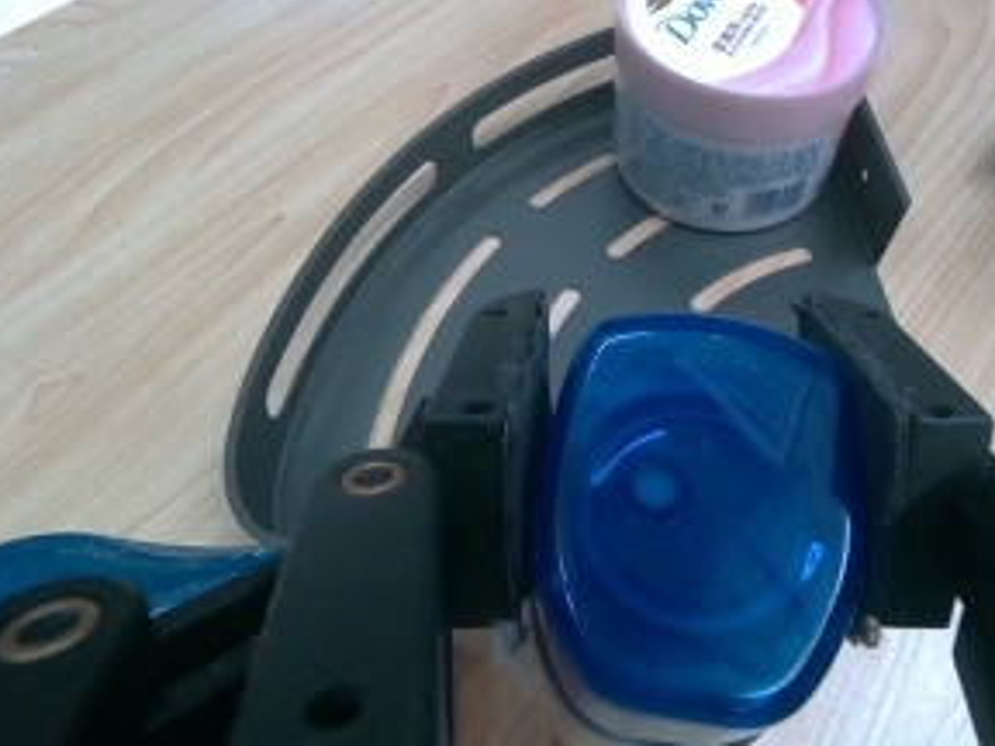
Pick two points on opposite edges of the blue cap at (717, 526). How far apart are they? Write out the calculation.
Physical size: about 3.7 cm
Endpoints: (537, 526), (865, 526)
Size in the image = 865 - 537 = 328 px
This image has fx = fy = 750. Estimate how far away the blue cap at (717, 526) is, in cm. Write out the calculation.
Depth = focal length * physical size / size in the image = 750 * 3.7 / 328 = 8.5 cm
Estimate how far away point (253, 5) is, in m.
0.37
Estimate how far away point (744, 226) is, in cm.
29.6
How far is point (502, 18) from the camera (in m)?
0.37
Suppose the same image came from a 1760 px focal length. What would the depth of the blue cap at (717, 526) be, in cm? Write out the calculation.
Depth = focal length * physical size / size in the image = 1760 * 3.7 / 328 = 19.9 cm
